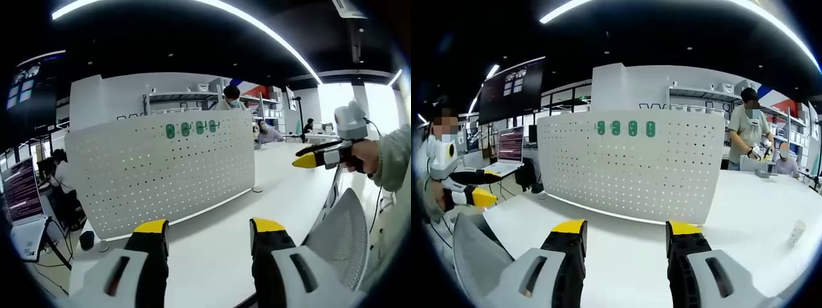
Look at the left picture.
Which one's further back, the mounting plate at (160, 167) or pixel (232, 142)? pixel (232, 142)
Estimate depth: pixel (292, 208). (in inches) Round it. 16 inches
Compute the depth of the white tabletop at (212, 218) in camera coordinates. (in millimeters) 449 millimeters
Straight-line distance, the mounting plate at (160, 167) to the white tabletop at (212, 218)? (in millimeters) 252 millimeters
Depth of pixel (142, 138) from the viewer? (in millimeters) 353 millimeters
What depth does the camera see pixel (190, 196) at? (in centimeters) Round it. 46 centimeters
